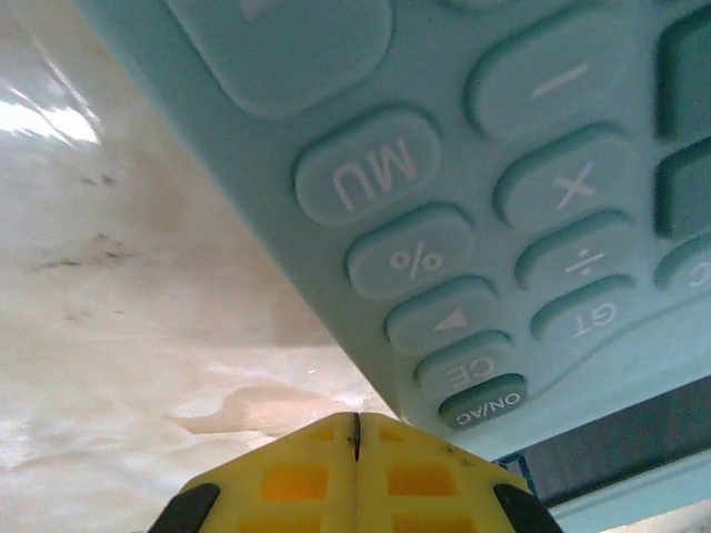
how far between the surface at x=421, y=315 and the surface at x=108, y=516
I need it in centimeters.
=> 14 centimeters
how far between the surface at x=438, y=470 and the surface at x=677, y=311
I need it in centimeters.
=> 5 centimeters
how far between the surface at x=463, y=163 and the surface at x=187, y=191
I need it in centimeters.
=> 4 centimeters
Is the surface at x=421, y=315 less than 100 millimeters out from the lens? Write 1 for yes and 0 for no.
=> 1
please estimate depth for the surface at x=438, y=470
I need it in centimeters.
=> 7 centimeters
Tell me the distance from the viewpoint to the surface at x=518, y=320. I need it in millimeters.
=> 70 millimeters
